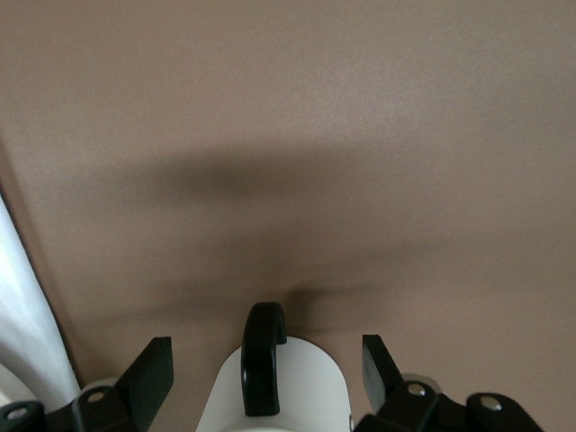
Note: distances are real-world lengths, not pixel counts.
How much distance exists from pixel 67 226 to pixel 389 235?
0.20 meters

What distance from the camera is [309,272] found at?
0.22 m

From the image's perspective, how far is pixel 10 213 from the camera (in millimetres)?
222

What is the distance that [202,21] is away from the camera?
19.2cm

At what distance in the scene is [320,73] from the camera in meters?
0.20

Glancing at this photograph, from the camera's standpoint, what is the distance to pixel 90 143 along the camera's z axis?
210 millimetres

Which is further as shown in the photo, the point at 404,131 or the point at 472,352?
the point at 472,352

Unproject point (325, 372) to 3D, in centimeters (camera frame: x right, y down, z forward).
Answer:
(2.1, 9.3, 20.9)

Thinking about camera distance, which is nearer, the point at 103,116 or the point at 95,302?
the point at 103,116

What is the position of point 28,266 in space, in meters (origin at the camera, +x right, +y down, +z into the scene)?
(-0.171, 0.032, 0.225)

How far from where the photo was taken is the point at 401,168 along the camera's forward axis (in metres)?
0.20

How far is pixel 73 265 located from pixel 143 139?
98 mm

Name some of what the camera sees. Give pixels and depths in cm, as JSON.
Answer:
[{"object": "mug", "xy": [297, 400], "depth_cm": 17.2}]

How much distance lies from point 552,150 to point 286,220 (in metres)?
0.16

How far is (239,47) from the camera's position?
0.19 meters

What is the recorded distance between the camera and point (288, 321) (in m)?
0.23

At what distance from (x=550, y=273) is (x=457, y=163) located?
92 millimetres
